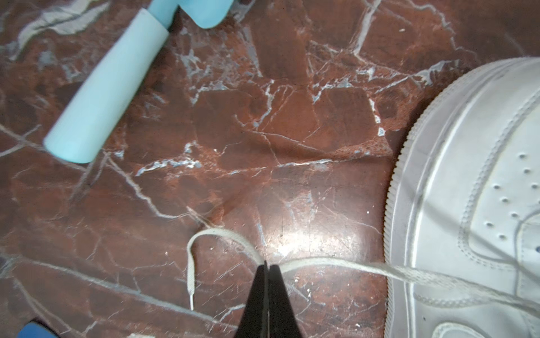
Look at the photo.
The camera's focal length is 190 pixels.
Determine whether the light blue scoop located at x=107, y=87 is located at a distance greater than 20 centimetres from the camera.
No
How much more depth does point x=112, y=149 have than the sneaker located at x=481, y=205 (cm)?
4.7
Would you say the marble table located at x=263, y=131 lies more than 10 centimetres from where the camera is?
Yes
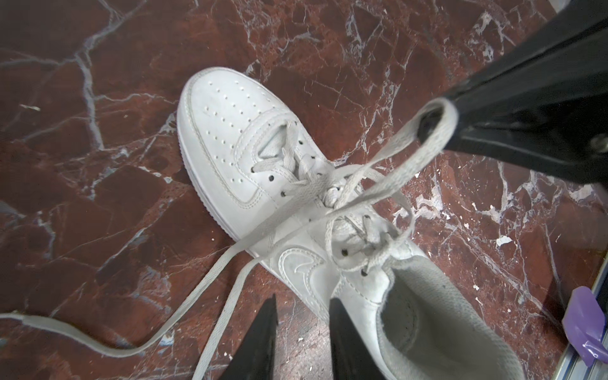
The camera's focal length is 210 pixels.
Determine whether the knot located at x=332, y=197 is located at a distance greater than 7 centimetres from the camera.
Yes
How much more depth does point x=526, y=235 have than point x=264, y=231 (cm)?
13.8
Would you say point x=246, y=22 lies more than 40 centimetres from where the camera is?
No
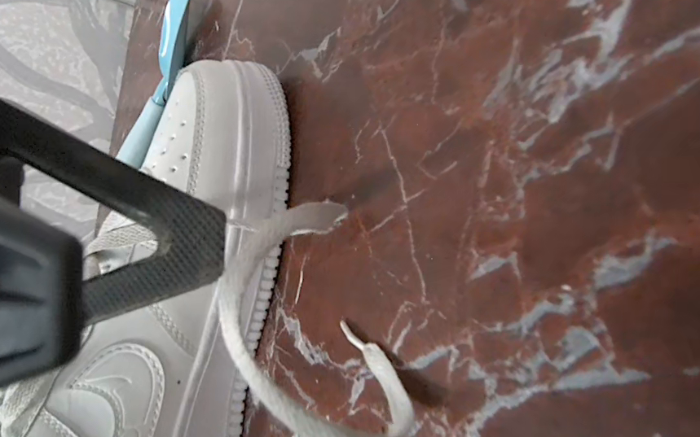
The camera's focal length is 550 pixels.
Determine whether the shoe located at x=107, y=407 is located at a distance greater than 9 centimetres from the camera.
Yes
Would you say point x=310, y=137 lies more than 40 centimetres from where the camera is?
No
